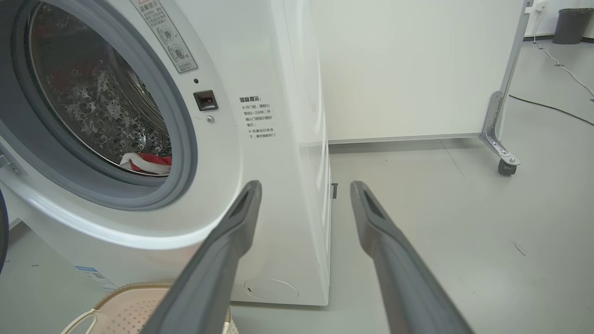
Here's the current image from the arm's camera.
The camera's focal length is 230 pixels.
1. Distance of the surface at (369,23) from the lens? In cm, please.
67.4 cm
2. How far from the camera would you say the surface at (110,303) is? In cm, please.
43.1 cm
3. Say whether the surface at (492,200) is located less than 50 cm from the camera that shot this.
no
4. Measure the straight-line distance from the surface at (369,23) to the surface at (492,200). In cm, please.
65.1 cm
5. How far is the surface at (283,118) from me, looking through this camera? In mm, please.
237 mm
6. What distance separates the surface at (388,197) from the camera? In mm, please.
754 mm
